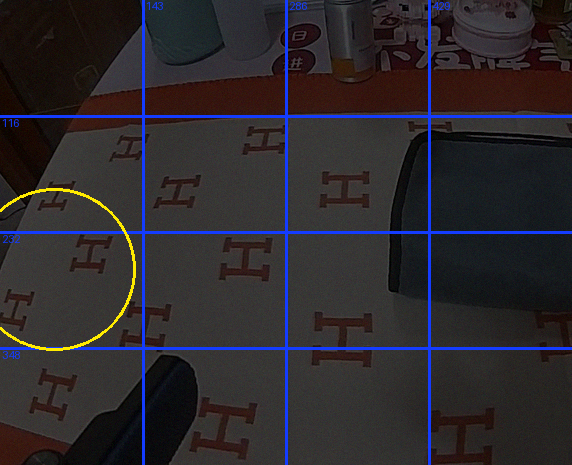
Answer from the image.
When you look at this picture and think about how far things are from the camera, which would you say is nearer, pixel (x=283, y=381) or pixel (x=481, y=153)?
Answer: pixel (x=283, y=381)
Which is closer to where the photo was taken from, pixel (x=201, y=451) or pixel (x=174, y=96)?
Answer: pixel (x=201, y=451)
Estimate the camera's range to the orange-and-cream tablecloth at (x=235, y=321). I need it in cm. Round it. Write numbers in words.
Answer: forty centimetres
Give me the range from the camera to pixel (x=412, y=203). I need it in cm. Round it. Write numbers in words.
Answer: forty-one centimetres
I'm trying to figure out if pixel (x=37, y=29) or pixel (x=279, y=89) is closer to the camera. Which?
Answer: pixel (x=279, y=89)
